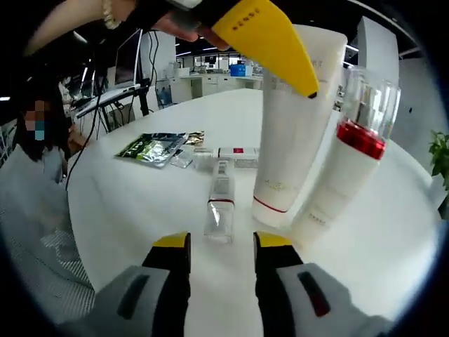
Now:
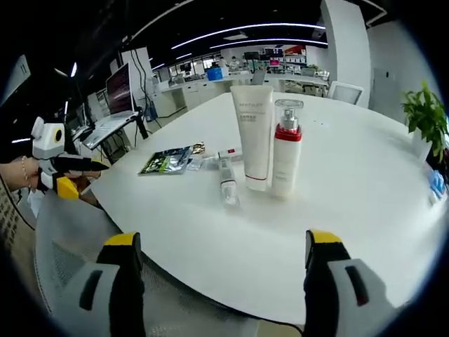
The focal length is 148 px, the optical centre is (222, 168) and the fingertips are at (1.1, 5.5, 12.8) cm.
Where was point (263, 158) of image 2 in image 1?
[294, 174]
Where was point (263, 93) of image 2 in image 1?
[327, 44]
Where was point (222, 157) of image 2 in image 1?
[223, 157]
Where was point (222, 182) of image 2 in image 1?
[213, 200]
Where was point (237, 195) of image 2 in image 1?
[232, 226]
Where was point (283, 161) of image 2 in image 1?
[334, 190]
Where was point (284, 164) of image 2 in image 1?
[332, 197]
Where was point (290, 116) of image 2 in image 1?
[370, 102]
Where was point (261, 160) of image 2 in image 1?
[289, 177]
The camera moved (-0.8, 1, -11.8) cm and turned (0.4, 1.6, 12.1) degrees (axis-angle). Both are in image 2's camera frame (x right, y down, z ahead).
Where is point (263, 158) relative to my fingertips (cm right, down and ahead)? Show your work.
In image 1: (294, 174)
Lens distortion: too large to triangulate
Depth: about 22.4 cm
Right of the camera = (x - centre x) * depth / focal length = (263 - 222) * 22.4 / 148 = 6.2 cm
Down from the camera = (y - centre y) * depth / focal length = (158 - 168) * 22.4 / 148 = -1.5 cm
Offset = (right, down, depth) - fingertips = (6.2, -1.5, 22.4) - (1.1, 5.5, 12.8) = (5.1, -7.0, 9.6) cm
Would the fingertips close on that exact spot? no
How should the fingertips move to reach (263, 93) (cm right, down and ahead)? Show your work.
In image 1: (327, 44)
Lens distortion: too large to triangulate
Depth: about 16.7 cm
Right of the camera: about 5.2 cm
Down from the camera: about -9.5 cm
Offset = (right, down, depth) - fingertips = (5.2, -9.5, 16.7) - (1.1, 5.5, 12.8) = (4.1, -15.0, 3.9) cm
Would the fingertips close on that exact spot? no
